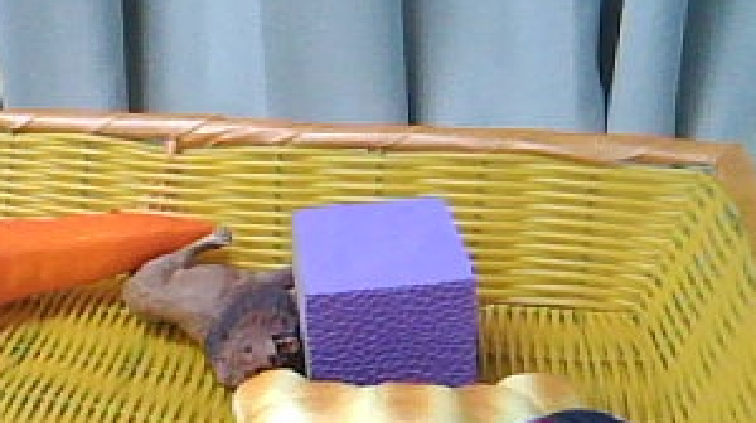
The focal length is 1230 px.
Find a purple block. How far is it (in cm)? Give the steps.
Position in the image: (381, 268)
Edges: (299, 302), (475, 288)
Apparent size = √((475 - 299)² + (302 - 288)²) = 177 px
Real size ≈ 6.0 cm
Depth = focal length · real size / apparent size = 1230 · 6.0 / 177 = 41.7 cm
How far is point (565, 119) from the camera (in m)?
0.67
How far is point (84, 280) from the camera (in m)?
0.51
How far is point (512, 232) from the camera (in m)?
0.51
